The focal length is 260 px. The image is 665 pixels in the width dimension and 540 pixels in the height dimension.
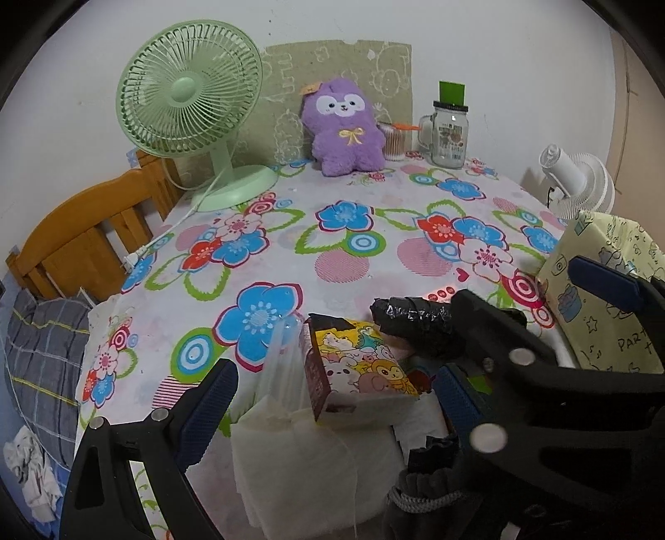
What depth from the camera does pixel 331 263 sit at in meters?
0.255

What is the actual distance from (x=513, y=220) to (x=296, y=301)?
1.061 feet

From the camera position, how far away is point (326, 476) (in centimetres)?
9.6

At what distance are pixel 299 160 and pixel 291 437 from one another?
55.1 centimetres

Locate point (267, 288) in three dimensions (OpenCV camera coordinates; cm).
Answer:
(-6.4, -0.2, 23.7)

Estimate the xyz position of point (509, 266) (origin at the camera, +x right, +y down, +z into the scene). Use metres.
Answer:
(0.191, -0.026, 0.233)

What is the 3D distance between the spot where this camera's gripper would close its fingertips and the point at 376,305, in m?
0.046

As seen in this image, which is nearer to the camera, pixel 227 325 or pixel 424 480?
pixel 424 480

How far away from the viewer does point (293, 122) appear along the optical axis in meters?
0.458

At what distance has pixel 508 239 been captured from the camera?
267mm

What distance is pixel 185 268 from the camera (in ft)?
0.899

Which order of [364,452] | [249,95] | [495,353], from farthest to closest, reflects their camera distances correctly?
[249,95], [364,452], [495,353]

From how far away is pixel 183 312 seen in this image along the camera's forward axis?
0.733 feet

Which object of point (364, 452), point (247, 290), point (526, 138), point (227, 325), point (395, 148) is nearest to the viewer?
point (364, 452)

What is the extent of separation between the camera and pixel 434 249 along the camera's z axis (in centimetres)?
26.0

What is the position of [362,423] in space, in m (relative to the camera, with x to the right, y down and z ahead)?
(0.014, 0.067, 0.116)

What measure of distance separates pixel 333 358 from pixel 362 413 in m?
0.031

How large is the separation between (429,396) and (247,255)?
0.773ft

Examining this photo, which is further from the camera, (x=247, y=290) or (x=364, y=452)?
(x=247, y=290)

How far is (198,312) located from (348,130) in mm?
374

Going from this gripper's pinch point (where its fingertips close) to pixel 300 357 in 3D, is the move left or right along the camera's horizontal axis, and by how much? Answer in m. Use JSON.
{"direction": "left", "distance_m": 0.025}

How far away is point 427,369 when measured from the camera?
0.168m

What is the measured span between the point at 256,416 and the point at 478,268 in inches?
9.39

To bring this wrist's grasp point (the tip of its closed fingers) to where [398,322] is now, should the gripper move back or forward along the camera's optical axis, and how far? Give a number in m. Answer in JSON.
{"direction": "forward", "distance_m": 0.020}

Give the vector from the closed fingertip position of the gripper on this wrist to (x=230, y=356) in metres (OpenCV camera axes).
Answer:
(-0.083, 0.018, 0.057)

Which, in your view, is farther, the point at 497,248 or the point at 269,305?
the point at 497,248

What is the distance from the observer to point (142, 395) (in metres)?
0.160
